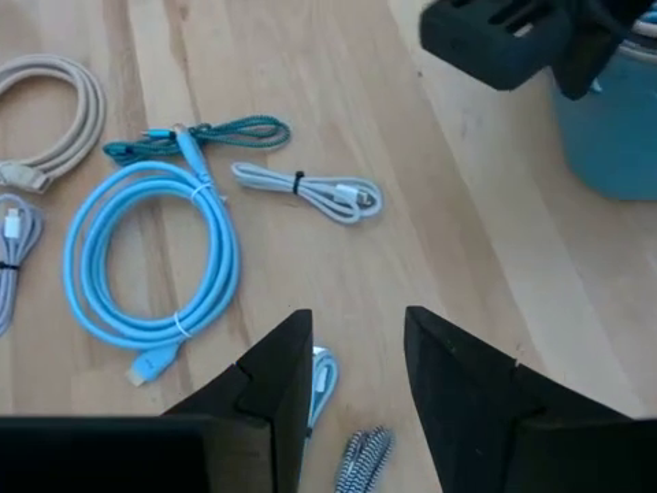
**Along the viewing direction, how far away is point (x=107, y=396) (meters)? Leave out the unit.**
0.318

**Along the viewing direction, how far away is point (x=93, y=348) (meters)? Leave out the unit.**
0.330

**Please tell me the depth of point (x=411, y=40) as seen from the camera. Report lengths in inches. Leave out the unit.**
15.0

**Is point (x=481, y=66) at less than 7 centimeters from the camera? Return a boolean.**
False

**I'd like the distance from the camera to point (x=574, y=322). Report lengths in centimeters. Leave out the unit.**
30.1

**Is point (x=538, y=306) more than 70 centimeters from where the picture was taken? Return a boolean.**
False

